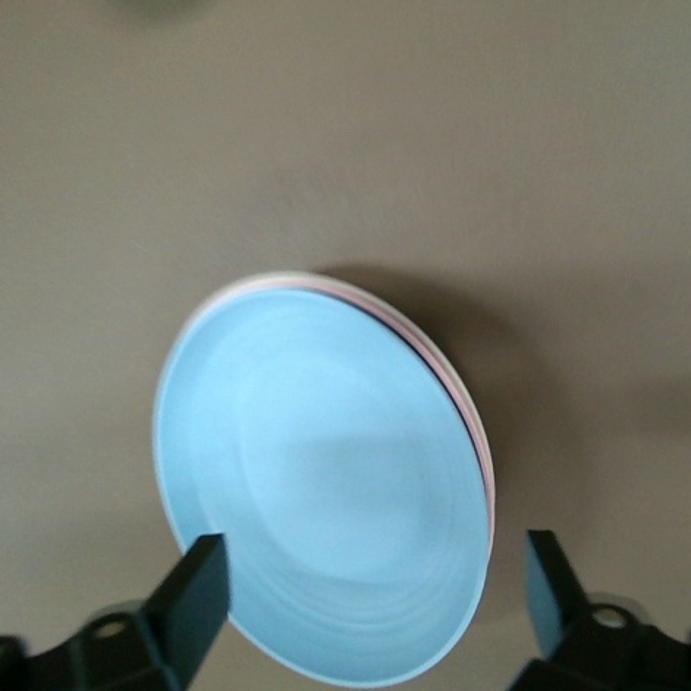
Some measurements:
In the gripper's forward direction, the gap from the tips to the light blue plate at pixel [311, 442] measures 0.12 m.
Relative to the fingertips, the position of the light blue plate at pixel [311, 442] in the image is higher.
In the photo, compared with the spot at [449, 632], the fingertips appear higher.
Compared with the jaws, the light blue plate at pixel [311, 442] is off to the left.
